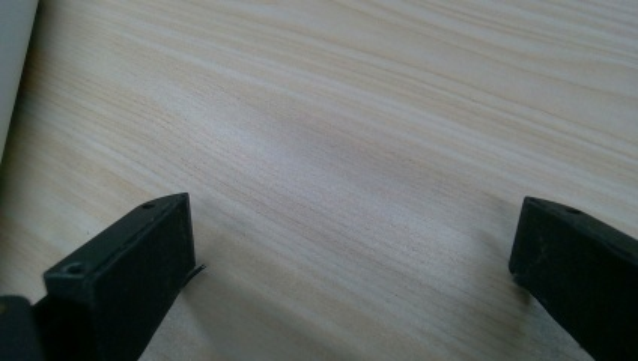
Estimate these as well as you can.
Along the viewing direction, how far away is the spot at 336,339? (Unit: inches)
3.5 inches
please estimate depth for the spot at 282,196
(Unit: inches)
4.2 inches
Depth to the spot at 637,157, please. (Unit: inches)
4.5 inches
